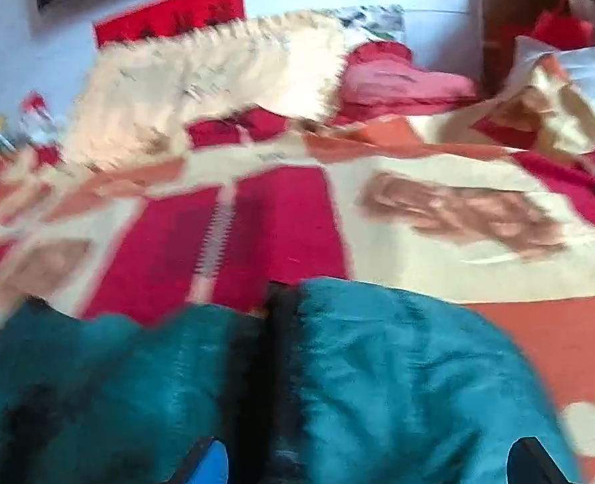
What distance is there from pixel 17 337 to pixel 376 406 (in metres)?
0.31

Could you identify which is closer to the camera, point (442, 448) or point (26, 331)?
point (442, 448)

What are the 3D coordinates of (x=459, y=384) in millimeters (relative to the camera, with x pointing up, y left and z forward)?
(-57, -66, 151)

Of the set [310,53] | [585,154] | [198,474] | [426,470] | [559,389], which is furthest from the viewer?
[310,53]

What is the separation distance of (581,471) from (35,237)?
0.74 meters

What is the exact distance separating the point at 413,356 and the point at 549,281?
198mm

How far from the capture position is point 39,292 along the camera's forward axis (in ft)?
1.39

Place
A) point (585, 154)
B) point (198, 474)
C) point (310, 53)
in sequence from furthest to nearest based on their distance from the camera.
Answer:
point (310, 53), point (585, 154), point (198, 474)

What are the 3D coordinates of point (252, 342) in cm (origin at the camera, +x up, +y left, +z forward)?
(-4.7, 2.2, 19.1)

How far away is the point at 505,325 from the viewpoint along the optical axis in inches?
10.05

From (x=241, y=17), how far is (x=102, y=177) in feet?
1.95

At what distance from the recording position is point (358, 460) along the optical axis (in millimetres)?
131

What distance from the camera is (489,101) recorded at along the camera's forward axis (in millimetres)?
696

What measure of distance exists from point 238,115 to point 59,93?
76.6 centimetres

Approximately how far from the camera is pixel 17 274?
0.49m

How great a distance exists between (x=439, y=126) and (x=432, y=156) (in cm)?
25.1

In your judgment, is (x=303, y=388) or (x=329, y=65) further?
(x=329, y=65)

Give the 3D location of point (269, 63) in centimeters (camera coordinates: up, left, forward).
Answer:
(46.3, 8.5, 99.6)

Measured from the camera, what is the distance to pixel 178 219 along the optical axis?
1.622ft

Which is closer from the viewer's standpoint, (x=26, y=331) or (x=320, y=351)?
(x=320, y=351)

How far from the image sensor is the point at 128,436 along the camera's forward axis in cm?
15.1

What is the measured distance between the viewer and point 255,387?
6.60 inches

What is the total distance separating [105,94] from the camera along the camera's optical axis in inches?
38.77
